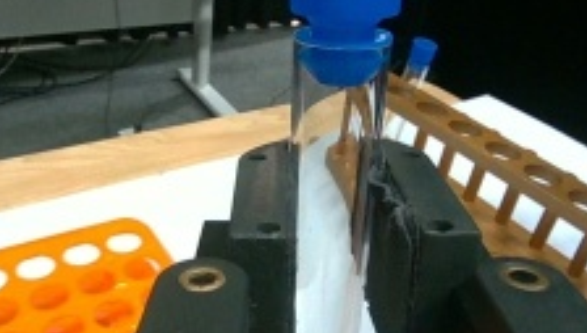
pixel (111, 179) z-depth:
46.0 cm
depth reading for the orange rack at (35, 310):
25.0 cm
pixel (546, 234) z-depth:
38.8 cm
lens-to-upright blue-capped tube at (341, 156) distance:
7.7 cm
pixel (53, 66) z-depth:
201.5 cm
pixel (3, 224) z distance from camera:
36.6 cm
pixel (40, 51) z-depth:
209.8 cm
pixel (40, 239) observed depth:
28.7 cm
